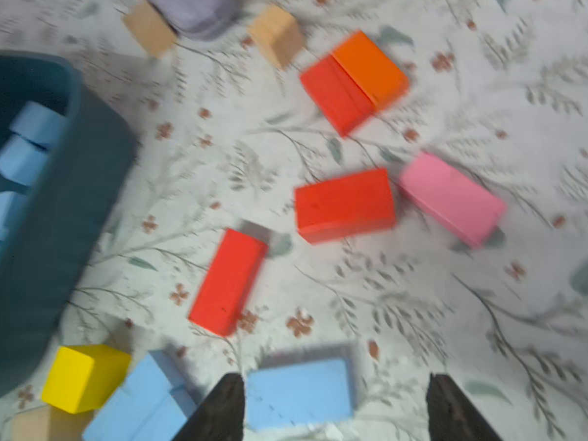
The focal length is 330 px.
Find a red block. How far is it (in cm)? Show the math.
Position in the image: (233, 269)
Opposite edges: (206, 274), (248, 291)
Apparent span = √((248 − 206)² + (291 − 274)²) = 45 px
Actual span ≈ 3.1 cm
Distance = focal length × actual span / apparent span = 330 × 3.1 / 45 = 22.7 cm
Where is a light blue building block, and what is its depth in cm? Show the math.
Position in the image: (37, 124)
Opposite edges: (30, 140), (47, 107)
Apparent span = √((47 − 30)² + (140 − 107)²) = 37 px
Actual span ≈ 2.9 cm
Distance = focal length × actual span / apparent span = 330 × 2.9 / 37 = 25.9 cm
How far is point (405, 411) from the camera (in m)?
0.183
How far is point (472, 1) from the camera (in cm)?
25.7
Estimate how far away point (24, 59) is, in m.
0.258
